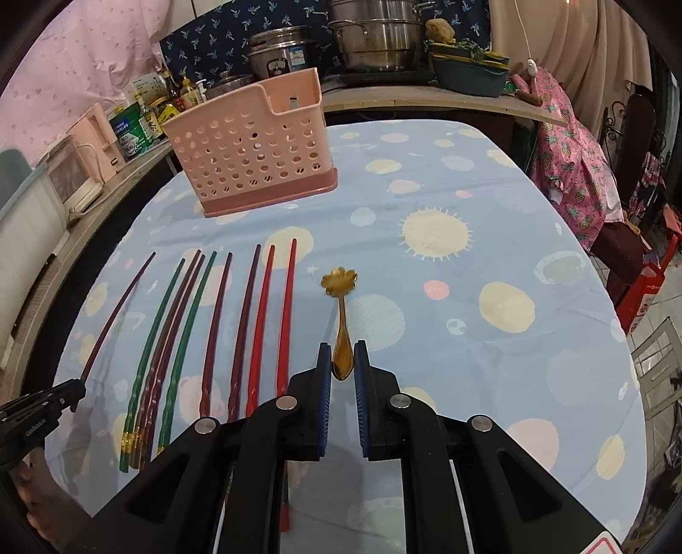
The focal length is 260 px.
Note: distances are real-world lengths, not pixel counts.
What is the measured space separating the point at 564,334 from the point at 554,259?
0.263 ft

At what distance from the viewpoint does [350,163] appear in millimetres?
337

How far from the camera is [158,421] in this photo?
0.153 meters

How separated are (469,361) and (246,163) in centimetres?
29.0

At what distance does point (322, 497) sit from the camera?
0.116 meters

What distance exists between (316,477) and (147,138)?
102.7 cm

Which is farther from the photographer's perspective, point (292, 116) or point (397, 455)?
point (292, 116)

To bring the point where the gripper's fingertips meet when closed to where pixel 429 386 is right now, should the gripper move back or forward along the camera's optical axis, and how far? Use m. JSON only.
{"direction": "forward", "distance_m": 0.019}

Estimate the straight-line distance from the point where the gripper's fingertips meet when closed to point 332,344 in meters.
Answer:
0.050

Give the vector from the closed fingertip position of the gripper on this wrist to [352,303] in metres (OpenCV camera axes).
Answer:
(0.006, -0.024, 0.067)

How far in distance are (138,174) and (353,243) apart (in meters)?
0.539

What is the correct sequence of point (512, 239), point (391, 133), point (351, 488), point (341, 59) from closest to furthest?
1. point (351, 488)
2. point (512, 239)
3. point (391, 133)
4. point (341, 59)

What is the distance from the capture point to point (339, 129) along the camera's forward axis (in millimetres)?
450

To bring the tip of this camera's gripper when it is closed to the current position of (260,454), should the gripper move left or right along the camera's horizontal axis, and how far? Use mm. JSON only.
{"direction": "left", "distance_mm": 22}

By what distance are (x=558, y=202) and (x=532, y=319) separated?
2.438 feet

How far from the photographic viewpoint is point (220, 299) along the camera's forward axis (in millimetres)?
218

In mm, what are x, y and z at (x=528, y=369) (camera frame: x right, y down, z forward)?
(123, 55, 137)

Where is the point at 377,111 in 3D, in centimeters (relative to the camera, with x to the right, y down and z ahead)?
(7.9, -40.2, 51.0)

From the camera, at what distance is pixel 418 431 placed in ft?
0.208

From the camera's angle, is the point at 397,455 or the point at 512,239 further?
the point at 512,239

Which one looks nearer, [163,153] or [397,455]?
[397,455]

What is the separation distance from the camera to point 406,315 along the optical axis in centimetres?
18.2

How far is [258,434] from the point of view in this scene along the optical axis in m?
0.061

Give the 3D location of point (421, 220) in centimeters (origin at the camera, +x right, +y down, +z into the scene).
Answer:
(7.5, -6.2, 23.9)

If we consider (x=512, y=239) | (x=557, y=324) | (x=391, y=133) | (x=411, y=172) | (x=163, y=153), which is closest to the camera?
(x=557, y=324)

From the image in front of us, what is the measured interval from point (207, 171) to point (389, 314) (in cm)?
26.6

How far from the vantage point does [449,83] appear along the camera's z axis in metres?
0.525
